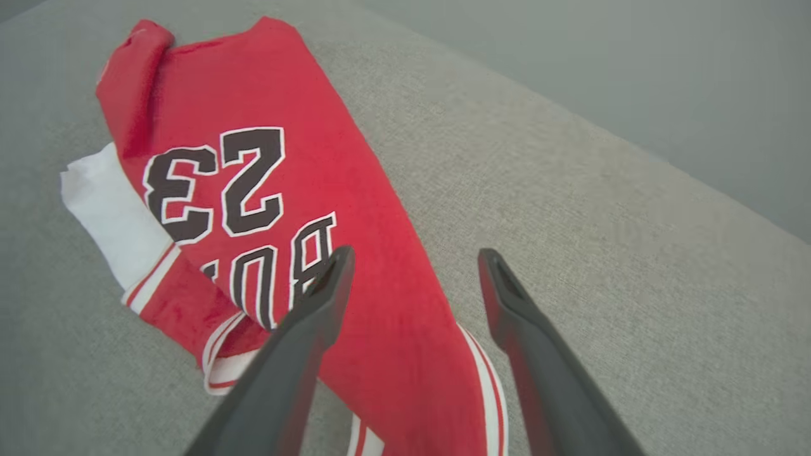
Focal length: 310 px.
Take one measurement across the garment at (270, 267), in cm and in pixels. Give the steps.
Real size ≈ 16.5 cm
Opposite edges: (162, 331), (397, 195)
Apparent size = √((397 − 162)² + (331 − 195)²) = 272 px
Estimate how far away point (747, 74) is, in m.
0.336
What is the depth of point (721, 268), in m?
0.231
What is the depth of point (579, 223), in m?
0.235
